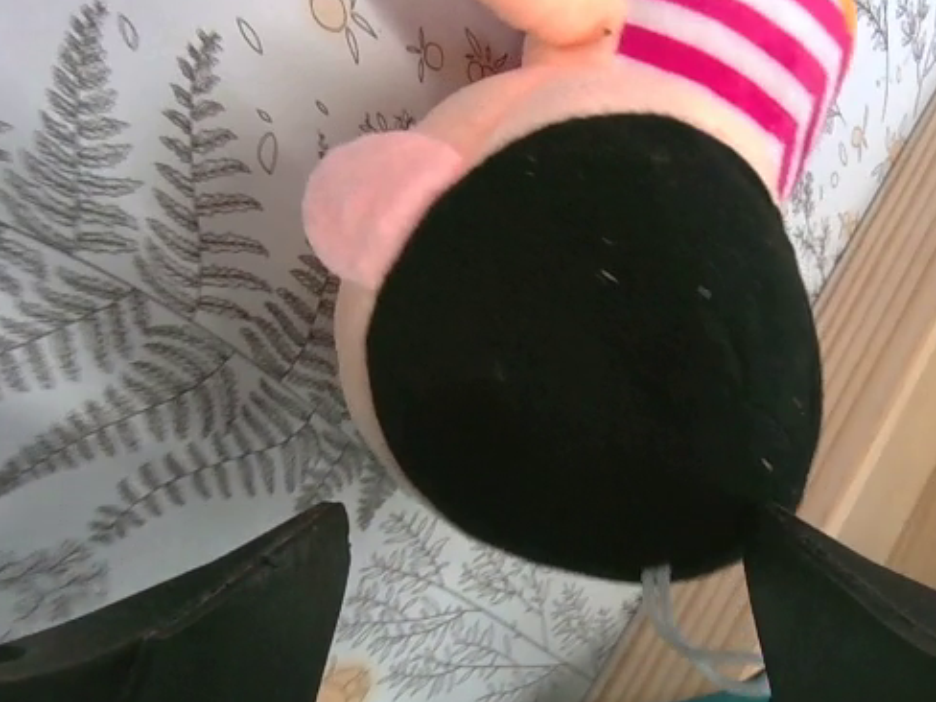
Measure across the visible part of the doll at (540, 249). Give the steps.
Actual size ≈ 8.8 cm
Opposite edges: (308, 230), (799, 272)
Size in pixels = √((799 - 308)² + (272 - 230)²) = 493 px
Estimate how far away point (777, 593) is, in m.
0.124
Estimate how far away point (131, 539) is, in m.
0.162
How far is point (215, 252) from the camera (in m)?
0.158
